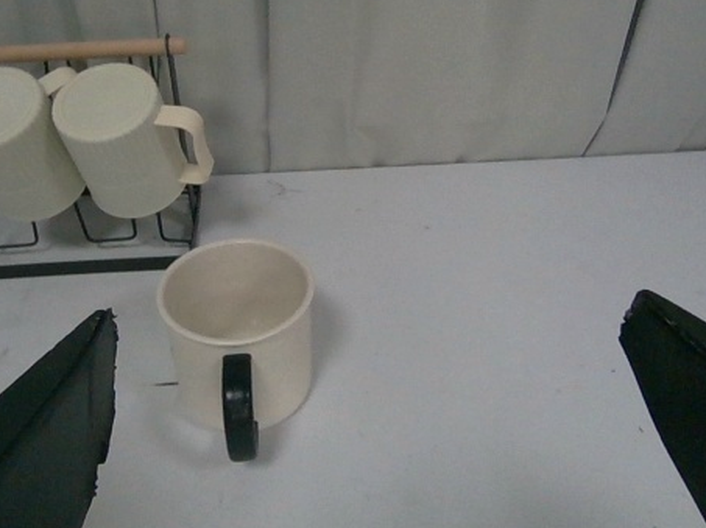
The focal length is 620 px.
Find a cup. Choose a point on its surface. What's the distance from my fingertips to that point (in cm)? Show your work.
Where the fingertips would meet: at (342, 313), depth ≈ 10.0 cm
Cup: at (236, 298), depth ≈ 43.3 cm
Forward = object depth − fingertip depth = 43.3 − 10.0 = 33.3 cm
Right of the fingertips ≈ -4.8 cm
Down from the fingertips ≈ 6.4 cm
Straight-line distance = √(forward² + right² + down²) = √(33.3² + (-4.8)² + 6.4²) = 34.2 cm
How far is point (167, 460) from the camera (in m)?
0.37
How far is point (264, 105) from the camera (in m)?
0.59
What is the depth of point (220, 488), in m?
0.35
